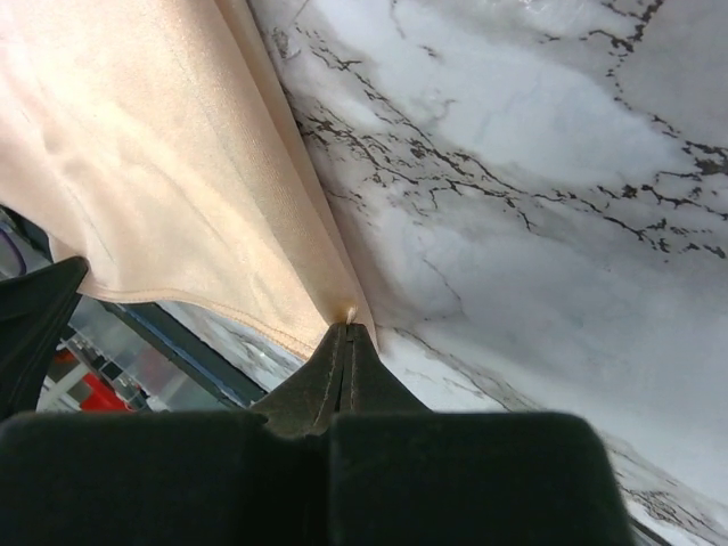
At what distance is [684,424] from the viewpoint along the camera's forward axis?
11.3 cm

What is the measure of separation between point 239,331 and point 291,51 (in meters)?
0.196

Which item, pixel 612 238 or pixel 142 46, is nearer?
pixel 612 238

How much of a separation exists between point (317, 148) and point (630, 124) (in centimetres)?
7.6

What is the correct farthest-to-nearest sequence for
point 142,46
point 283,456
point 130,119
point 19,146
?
point 19,146 > point 130,119 > point 142,46 > point 283,456

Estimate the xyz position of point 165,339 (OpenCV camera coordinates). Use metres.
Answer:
(-0.183, 0.061, 0.413)

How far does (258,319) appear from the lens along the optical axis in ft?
0.654

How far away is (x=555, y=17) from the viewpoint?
7.1 cm

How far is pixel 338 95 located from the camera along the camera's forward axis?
106 millimetres

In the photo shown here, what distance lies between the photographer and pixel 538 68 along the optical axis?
77 mm

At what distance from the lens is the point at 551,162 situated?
8.7cm

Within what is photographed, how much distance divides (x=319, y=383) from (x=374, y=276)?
6.2 centimetres

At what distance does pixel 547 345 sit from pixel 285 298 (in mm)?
94

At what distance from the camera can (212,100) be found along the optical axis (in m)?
0.120

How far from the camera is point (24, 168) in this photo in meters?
0.264

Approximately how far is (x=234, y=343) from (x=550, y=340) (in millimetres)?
225

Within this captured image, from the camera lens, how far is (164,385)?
2.074 feet

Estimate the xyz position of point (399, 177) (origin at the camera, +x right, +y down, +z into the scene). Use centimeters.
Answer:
(0.9, -2.4, 11.3)

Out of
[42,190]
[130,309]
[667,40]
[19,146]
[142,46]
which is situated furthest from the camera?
[130,309]

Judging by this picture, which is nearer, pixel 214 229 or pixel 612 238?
pixel 612 238

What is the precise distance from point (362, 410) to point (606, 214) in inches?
2.39

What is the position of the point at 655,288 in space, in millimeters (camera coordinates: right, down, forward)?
(61, 3, 92)
